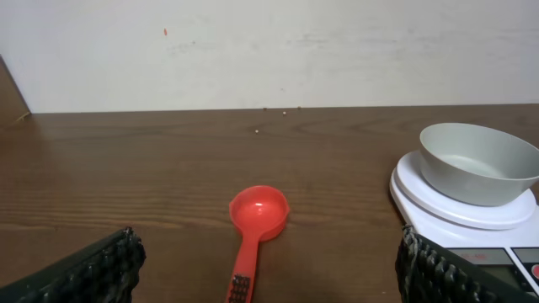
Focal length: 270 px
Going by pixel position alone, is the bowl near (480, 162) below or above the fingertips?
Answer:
Above.
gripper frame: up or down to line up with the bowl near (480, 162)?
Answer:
Down.
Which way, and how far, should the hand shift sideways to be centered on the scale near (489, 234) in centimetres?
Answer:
22.1 cm right.
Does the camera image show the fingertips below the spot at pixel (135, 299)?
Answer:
No.
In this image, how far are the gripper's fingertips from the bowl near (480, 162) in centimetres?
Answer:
36.1 cm.
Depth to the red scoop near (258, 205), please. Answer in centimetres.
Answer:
32.5 cm.
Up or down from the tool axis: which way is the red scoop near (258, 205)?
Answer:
Down.
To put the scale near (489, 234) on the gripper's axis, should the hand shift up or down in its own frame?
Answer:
Down.
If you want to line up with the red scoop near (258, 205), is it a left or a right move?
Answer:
Left.
